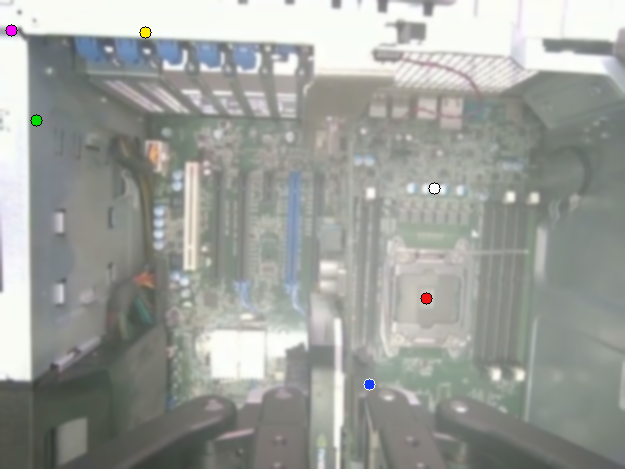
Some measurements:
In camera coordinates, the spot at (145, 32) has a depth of 182 mm.
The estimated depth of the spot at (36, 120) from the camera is 193 mm.
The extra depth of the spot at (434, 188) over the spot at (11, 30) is 161 mm.
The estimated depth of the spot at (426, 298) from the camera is 347 mm.
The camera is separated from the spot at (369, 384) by 122 mm.
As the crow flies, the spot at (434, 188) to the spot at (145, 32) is 244 mm.
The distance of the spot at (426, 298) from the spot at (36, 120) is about 296 mm.
